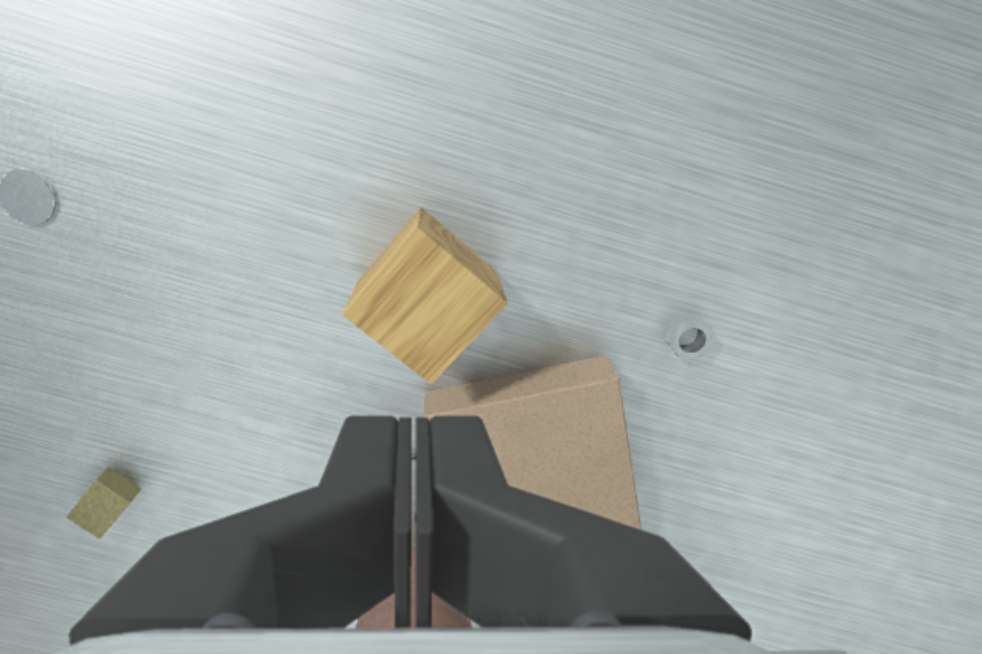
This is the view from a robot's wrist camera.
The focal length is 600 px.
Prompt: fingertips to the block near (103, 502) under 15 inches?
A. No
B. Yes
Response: B

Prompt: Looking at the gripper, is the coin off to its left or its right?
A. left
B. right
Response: A

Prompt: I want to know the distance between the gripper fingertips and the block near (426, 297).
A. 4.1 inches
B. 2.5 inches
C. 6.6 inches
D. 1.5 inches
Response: A

